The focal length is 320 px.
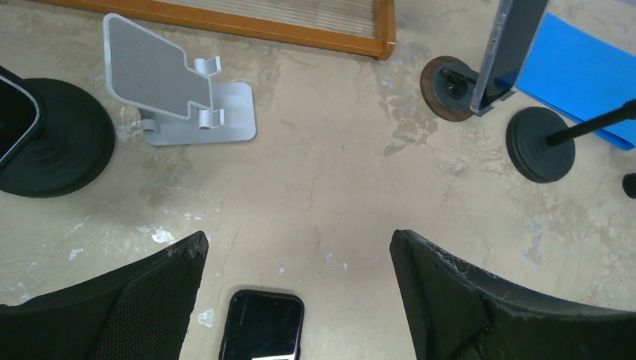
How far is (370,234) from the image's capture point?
1.224 feet

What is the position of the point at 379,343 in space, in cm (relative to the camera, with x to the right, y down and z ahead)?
(6.3, 17.8, 35.5)

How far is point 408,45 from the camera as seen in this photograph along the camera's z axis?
43.3 cm

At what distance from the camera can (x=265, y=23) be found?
35.8cm

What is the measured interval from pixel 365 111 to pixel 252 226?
0.636 feet

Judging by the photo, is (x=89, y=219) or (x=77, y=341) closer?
(x=77, y=341)

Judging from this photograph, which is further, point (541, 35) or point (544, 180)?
point (541, 35)

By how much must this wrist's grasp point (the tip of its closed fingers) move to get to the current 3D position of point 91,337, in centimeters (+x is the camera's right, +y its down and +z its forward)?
(-3.9, 0.7, -8.3)

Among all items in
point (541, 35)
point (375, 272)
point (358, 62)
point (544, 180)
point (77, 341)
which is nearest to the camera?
point (77, 341)

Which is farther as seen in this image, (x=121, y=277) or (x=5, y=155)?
(x=5, y=155)

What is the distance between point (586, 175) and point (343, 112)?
0.394 meters

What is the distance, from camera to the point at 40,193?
284 mm

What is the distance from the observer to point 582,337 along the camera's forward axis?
0.166ft

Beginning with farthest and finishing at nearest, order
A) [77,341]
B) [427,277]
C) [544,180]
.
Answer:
[544,180] > [427,277] > [77,341]

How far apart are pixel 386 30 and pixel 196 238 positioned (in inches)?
13.79

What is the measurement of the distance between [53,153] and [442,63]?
450mm

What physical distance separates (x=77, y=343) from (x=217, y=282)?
0.275m

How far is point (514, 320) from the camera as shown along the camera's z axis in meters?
0.067

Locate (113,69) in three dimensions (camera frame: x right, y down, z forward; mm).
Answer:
(-140, -76, 214)

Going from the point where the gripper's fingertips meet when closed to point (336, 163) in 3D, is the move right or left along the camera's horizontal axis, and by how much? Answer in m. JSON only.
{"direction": "right", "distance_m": 0.024}

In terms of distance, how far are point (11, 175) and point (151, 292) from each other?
293mm

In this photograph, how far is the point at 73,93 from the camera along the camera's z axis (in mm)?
302

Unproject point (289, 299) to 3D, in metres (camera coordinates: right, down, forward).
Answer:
(-0.034, 0.118, 0.327)

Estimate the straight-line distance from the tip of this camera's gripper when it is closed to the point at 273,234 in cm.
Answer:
20.3

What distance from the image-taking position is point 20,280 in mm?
278

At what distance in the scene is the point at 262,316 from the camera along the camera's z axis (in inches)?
12.47

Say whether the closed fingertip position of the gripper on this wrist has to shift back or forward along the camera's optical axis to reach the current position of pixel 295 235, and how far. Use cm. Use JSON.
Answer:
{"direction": "forward", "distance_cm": 20.1}
